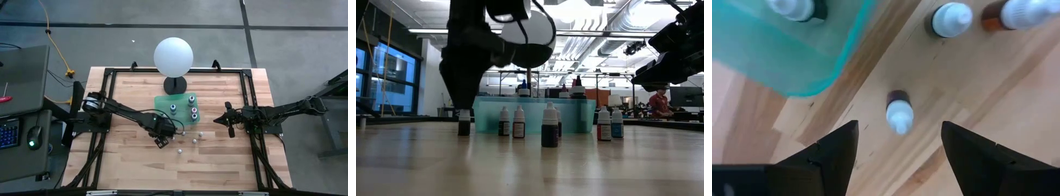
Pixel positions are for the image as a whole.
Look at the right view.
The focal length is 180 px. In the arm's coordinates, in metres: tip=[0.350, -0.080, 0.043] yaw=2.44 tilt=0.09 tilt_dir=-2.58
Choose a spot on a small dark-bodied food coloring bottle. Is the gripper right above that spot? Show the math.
Small dark-bodied food coloring bottle: pixel (899, 110)
Where the gripper would land: (903, 130)
Offset right in the picture ≈ -0.003 m
Offset up in the picture ≈ 0.013 m
Picture right, in the arm's axes = (cos(yaw), sin(yaw)) = (cos(2.44), sin(2.44)) = (-0.764, 0.645)
Picture up, in the arm's axes = (-sin(yaw), cos(yaw)) = (-0.645, -0.764)
Move = offset right × picture right + offset up × picture up = -0.003 × (-0.764, 0.645) + 0.013 × (-0.645, -0.764) = (-0.006, -0.012) m
New position = tip + move = (0.350, -0.080) + (-0.006, -0.012) = (0.344, -0.092) m
Length of the move = √((-0.006)² + (-0.012)²) = 0.013 m
Lined up (within 0.02 m)? 0.013 < 0.02, so yes
